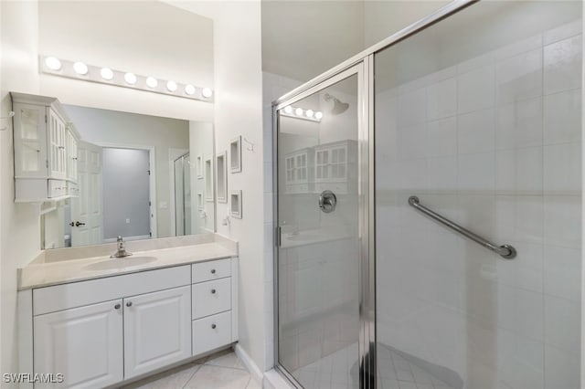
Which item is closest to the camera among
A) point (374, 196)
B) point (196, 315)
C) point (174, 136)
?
point (374, 196)

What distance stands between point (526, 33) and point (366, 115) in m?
0.89

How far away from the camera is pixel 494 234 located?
1440mm

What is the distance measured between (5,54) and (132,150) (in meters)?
0.99

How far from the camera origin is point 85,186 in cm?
204

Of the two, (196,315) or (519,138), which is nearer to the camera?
(519,138)

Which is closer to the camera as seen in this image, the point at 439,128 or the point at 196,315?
the point at 439,128

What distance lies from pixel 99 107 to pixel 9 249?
124 centimetres

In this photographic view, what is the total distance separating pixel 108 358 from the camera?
63.4 inches

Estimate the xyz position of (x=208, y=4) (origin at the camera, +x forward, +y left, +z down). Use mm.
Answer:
(2348, 737, -1680)

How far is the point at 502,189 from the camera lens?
1.40 metres

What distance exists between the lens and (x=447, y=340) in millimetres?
1630

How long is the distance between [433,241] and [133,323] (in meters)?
1.99

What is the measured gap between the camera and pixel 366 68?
48.1 inches

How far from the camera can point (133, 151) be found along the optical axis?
225 centimetres

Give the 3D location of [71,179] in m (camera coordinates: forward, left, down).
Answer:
(1.90, 1.58, -0.11)

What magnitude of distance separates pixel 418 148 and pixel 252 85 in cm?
119

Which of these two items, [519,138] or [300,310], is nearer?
[519,138]

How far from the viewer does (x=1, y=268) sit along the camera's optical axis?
1206 millimetres

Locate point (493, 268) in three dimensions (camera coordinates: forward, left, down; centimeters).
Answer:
(145, -110, 40)

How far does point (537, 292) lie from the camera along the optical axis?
129 cm

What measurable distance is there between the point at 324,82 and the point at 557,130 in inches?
43.0

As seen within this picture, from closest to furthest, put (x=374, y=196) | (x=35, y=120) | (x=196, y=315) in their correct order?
(x=374, y=196)
(x=35, y=120)
(x=196, y=315)
